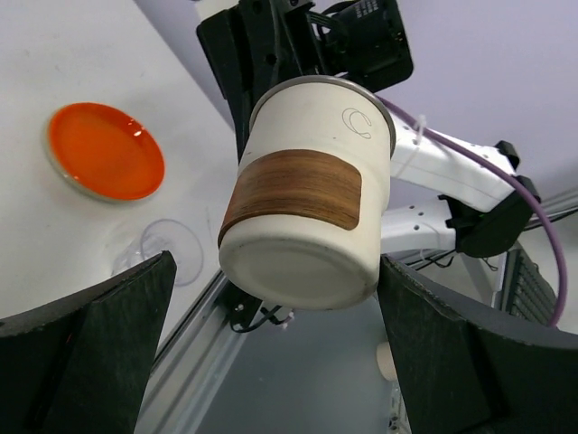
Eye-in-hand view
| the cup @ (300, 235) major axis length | 10 centimetres |
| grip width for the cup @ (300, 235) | 6 centimetres |
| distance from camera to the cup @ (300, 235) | 12 centimetres |
